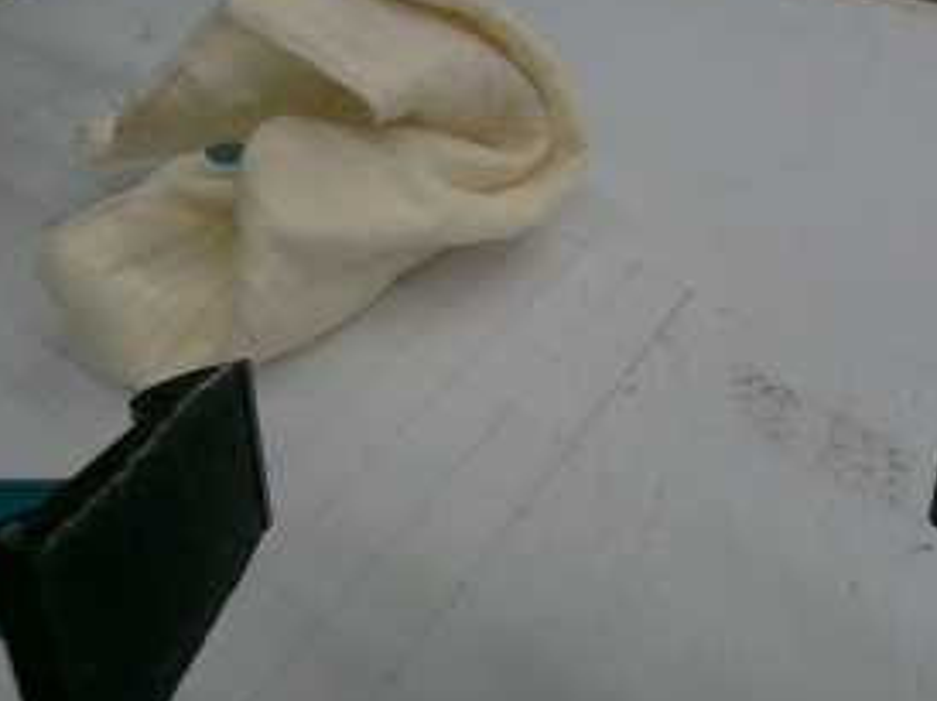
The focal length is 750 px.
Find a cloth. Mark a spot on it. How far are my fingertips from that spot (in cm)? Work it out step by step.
Where the fingertips would meet: pixel (577, 405), depth ≈ 11.2 cm
Cloth: pixel (323, 172), depth ≈ 19.5 cm
Forward = object depth - fingertip depth = 19.5 - 11.2 = 8.3 cm
Right of the fingertips ≈ -6.0 cm
Down from the fingertips ≈ -5.6 cm
Total distance = √(forward² + right² + down²) = √(8.3² + (-6.0)² + (-5.6)²) = 11.7 cm
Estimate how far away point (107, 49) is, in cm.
34.2
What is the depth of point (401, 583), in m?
0.167
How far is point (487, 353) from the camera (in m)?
0.215
